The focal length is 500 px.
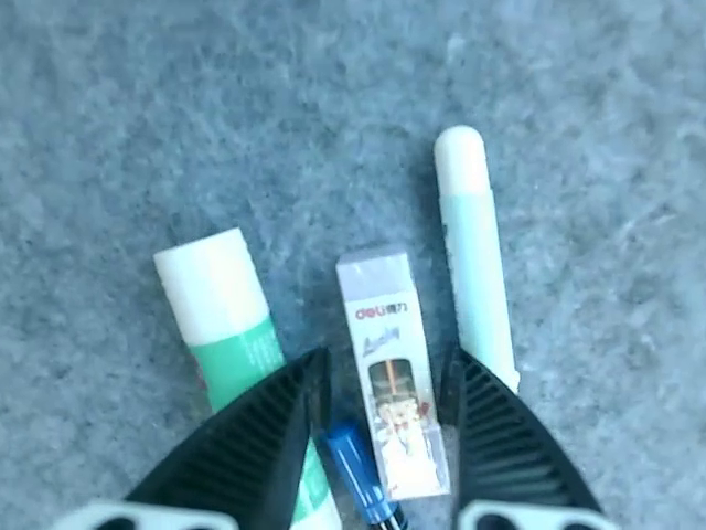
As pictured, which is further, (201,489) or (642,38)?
(642,38)

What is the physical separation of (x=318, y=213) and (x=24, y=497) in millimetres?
110

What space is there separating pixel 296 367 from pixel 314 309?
0.017 meters

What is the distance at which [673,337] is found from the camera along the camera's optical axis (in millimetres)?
124

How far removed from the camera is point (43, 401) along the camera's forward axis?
126mm

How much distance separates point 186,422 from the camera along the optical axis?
128 millimetres

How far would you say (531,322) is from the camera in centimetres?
12.3

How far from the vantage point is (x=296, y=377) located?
0.357 ft

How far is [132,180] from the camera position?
11.5cm

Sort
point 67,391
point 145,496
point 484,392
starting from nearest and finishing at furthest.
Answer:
point 145,496 → point 484,392 → point 67,391

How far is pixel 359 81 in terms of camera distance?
11.1 centimetres

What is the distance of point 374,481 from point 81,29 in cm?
12.3

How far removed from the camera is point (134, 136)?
113mm

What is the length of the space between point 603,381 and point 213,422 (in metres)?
0.095

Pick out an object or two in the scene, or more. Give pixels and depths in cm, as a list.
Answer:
- glue stick (227, 315): 10.4 cm
- pale green pen (473, 258): 11.1 cm
- small boxed eraser (391, 364): 11.0 cm

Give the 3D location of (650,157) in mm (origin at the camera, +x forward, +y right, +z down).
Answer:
(116, 66, -25)

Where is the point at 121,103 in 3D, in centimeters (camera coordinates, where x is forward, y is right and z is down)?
(11.2, -5.5, -3.6)

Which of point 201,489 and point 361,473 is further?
point 361,473
